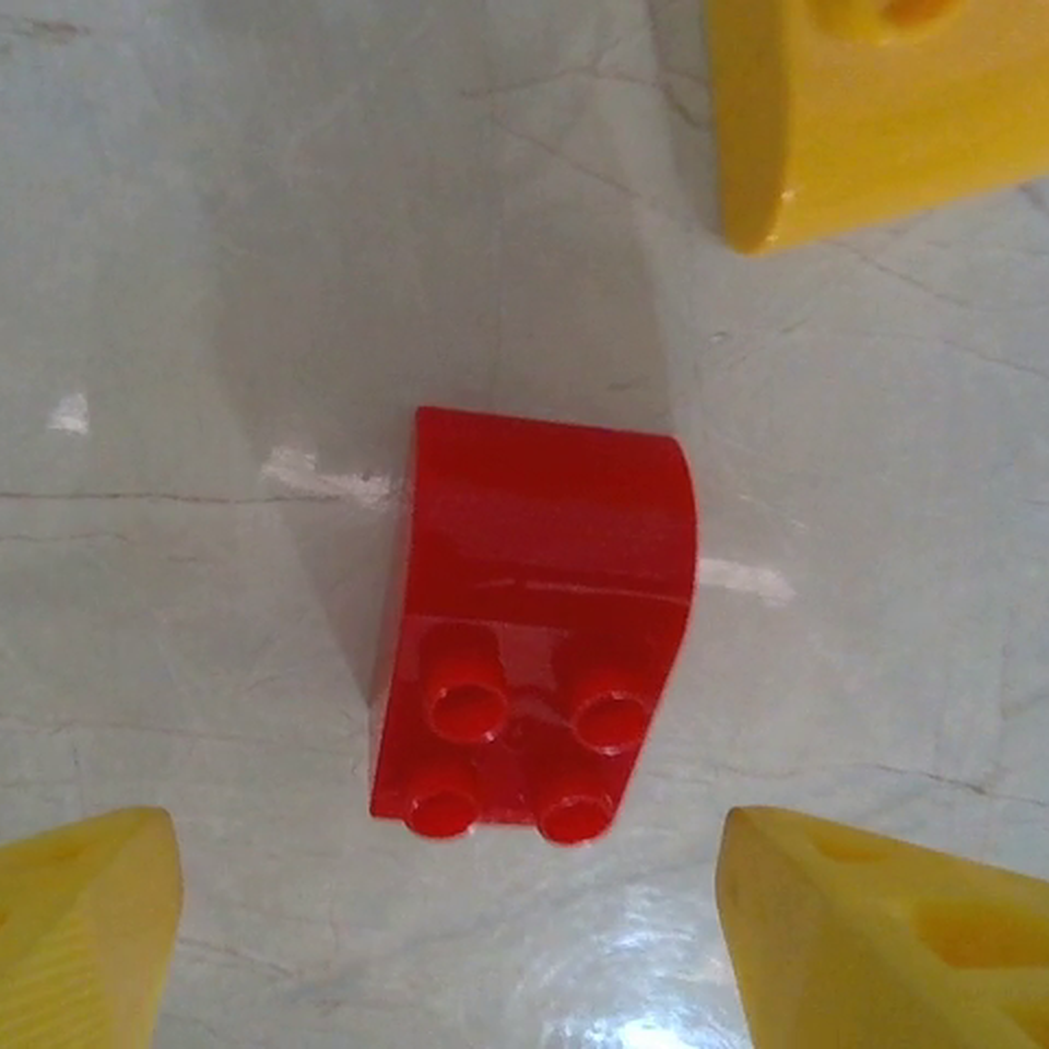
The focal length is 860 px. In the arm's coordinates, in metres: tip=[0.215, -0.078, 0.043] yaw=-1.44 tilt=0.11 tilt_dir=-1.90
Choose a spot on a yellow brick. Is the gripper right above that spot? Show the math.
Yellow brick: pixel (914, 110)
Where the gripper would land: (439, 779)
Gap right in the picture ≈ 0.039 m
Gap up in the picture ≈ 0.072 m
Picture right, in the arm's axes = (cos(yaw), sin(yaw)) = (cos(-1.44), sin(-1.44)) = (0.130, -0.991)
Picture up, in the arm's axes = (-sin(yaw), cos(yaw)) = (0.991, 0.130)
Move = gap right * picture right + gap up * picture up = 0.039 * (0.130, -0.991) + 0.072 * (0.991, 0.130) = (0.076, -0.029) m
New position = tip + move = (0.215, -0.078) + (0.076, -0.029) = (0.291, -0.107) m
Distance to move = sqrt(0.076^2 + (-0.029)^2) = 0.081 m
Lined up (within 0.02 m)? 0.081 >= 0.02, so no
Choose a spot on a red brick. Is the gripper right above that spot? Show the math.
Red brick: pixel (543, 623)
Where the gripper would land: (439, 779)
Gap right in the picture ≈ 0.011 m
Gap up in the picture ≈ 0.023 m
Picture right, in the arm's axes = (cos(yaw), sin(yaw)) = (cos(-1.44), sin(-1.44)) = (0.130, -0.991)
Picture up, in the arm's axes = (-sin(yaw), cos(yaw)) = (0.991, 0.130)
Move = gap right * picture right + gap up * picture up = 0.011 * (0.130, -0.991) + 0.023 * (0.991, 0.130) = (0.024, -0.008) m
New position = tip + move = (0.215, -0.078) + (0.024, -0.008) = (0.239, -0.086) m
Distance to move = sqrt(0.024^2 + (-0.008)^2) = 0.025 m
Lined up (within 0.02 m)? 0.025 >= 0.02, so no
